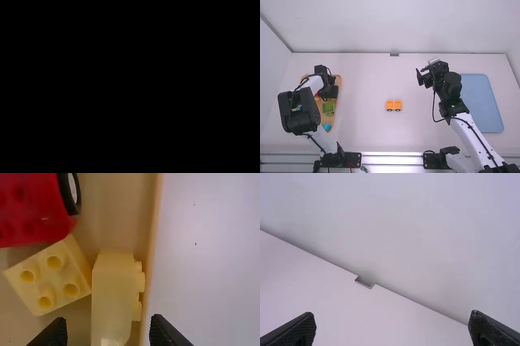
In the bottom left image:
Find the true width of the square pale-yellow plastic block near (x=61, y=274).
Around 4.2 cm
